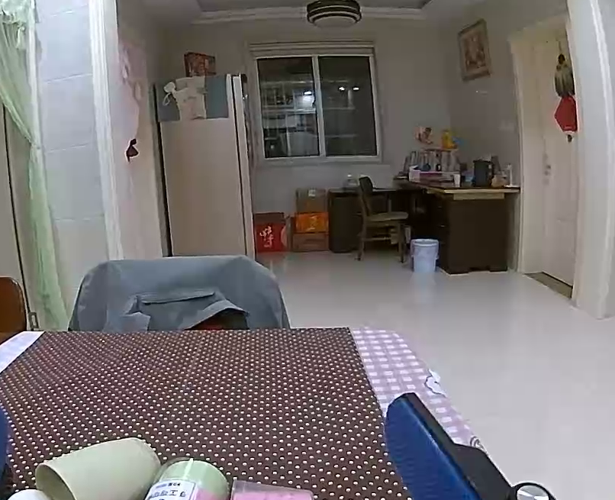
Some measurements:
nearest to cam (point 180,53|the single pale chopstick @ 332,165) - no single pale chopstick visible
range delta point 539,14 minus point 574,395 - 1.25 m
pale green cup pixel - 98,475
